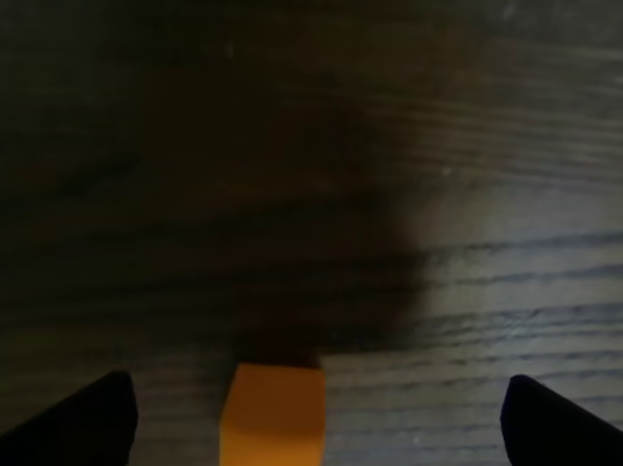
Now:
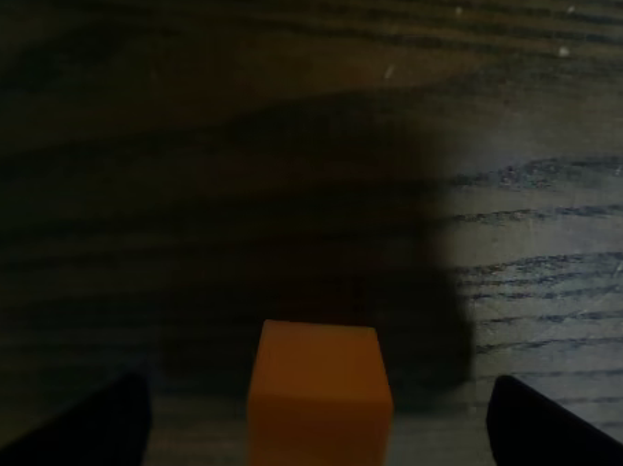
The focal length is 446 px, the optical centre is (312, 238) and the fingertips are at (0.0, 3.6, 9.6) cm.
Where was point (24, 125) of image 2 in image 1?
[62, 223]
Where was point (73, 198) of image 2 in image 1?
[95, 272]
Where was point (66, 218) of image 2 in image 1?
[89, 287]
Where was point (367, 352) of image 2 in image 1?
[313, 392]
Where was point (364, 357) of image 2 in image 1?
[310, 395]
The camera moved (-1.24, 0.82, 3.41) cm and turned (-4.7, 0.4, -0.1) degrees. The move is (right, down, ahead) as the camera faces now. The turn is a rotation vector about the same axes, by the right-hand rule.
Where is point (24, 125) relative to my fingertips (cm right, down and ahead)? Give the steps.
In image 1: (62, 223)
Lens distortion: small
With the camera's turn undone = (62, 223) rotated by (4.7, -0.4, 0.1) degrees = (56, 186)
Disparity in y = 186 - 125 = 61 px
Pixels from centre = 186 - 238 = -52 px
Depth = (focal length * move down - pixels from centre * move ahead) / disparity = (446 * 0.82 - (-52) * 3.41) / 61 = (365.72 - (-177.32)) / 61 = 543.04 / 61 = 8.9 cm
Right of the camera = (x - centre x) * depth / focal length = (24 - 312) * 8.9 / 446 = -5.7 cm
Down from the camera = (y - centre y) * depth / focal length = (125 - 238) * 8.9 / 446 = -2.3 cm
From the fingertips = (right, down, depth) - fingertips = (-5.7, -2.3, 8.9) - (0.0, 3.6, 9.6) = (-5.7, -5.9, -0.7) cm
Between the fingers? no
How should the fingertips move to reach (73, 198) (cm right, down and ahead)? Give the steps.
In image 1: (95, 272)
Lens distortion: small
With the camera's turn undone = (95, 272) rotated by (4.7, -0.4, 0.1) degrees = (92, 235)
Disparity in y = 235 - 198 = 37 px
Pixels from centre = 235 - 238 = -3 px
Depth = (focal length * move down - pixels from centre * move ahead) / disparity = (446 * 0.82 - (-3) * 3.41) / 37 = (365.72 - (-10.23)) / 37 = 375.95 / 37 = 10.2 cm
Right of the camera = (x - centre x) * depth / focal length = (73 - 312) * 10.2 / 446 = -5.5 cm
Down from the camera = (y - centre y) * depth / focal length = (198 - 238) * 10.2 / 446 = -0.9 cm
From the fingertips = (right, down, depth) - fingertips = (-5.5, -0.9, 10.2) - (0.0, 3.6, 9.6) = (-5.5, -4.5, 0.6) cm
Between the fingers? no
